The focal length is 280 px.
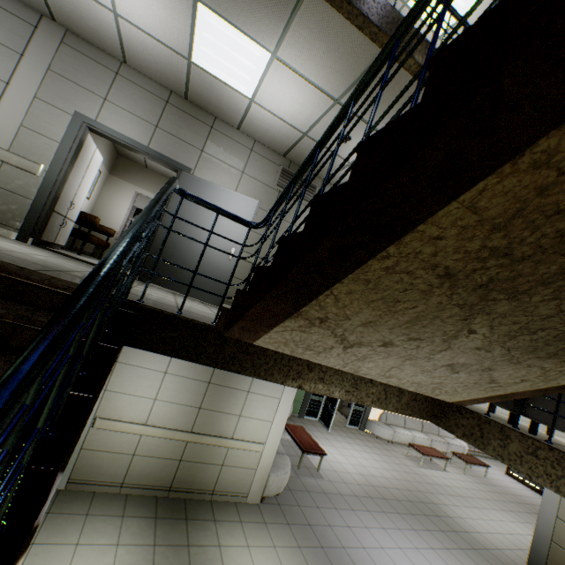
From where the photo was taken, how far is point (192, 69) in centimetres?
425

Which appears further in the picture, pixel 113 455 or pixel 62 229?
pixel 62 229

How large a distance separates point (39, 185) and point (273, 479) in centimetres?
677

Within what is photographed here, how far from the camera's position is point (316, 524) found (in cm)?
574

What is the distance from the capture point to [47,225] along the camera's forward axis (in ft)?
15.5

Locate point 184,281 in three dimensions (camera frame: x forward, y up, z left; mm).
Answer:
(4840, 23, 1686)

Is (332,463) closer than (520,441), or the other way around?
(520,441)

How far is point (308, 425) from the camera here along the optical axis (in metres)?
11.2

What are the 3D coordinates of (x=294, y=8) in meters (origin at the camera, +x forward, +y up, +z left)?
(2.94, 2.85, -0.12)

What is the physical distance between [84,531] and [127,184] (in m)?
8.69

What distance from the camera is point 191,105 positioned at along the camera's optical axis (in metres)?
5.08

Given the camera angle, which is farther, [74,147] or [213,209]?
[74,147]

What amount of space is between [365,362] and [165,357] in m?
4.00

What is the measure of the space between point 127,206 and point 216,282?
6.25m

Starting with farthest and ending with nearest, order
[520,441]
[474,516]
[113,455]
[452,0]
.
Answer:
1. [474,516]
2. [113,455]
3. [520,441]
4. [452,0]

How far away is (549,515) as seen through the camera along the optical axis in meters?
6.27

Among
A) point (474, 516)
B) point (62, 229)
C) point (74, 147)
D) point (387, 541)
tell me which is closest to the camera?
point (74, 147)

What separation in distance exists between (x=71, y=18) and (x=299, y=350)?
226 inches

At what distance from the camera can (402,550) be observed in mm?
5875

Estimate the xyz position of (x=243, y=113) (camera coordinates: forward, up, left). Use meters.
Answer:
(4.86, 2.91, 0.68)

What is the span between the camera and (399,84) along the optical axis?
11.0 ft

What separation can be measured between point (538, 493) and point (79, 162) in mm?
20498

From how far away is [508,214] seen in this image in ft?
3.13
